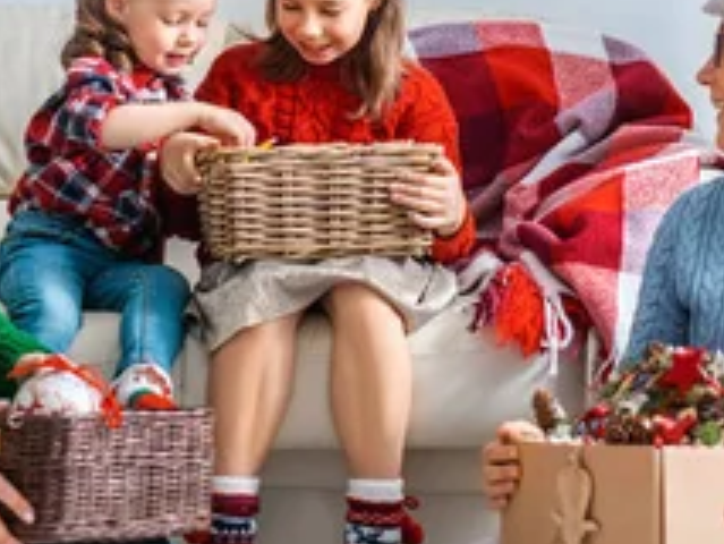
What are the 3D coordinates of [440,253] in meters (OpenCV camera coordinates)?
(0.10, -0.03, 2.93)

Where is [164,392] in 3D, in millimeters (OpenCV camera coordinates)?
(-223, 137, 2490)

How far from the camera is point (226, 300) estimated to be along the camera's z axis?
9.33 feet

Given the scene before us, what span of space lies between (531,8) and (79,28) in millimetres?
1166

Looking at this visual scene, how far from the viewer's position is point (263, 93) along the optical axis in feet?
10.0

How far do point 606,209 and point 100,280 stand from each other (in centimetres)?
71

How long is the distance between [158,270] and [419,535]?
1.64ft

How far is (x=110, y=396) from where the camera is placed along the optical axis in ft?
7.66

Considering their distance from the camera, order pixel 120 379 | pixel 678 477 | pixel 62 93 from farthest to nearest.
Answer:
pixel 62 93 → pixel 120 379 → pixel 678 477

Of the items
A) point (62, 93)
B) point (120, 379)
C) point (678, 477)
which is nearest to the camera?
point (678, 477)

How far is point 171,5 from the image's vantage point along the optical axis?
305 cm

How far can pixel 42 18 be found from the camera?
3827 millimetres

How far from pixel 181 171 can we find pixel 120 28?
1.13ft

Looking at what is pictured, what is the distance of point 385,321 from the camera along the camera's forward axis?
2.81 m

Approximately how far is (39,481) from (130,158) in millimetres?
829

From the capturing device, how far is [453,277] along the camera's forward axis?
9.56ft

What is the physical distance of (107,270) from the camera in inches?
118

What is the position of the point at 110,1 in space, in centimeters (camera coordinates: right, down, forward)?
(-36, -39, 311)

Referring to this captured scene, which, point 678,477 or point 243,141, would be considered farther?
point 243,141

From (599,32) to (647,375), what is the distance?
164 centimetres

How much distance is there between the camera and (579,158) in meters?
3.32

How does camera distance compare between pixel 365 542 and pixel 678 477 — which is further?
pixel 365 542
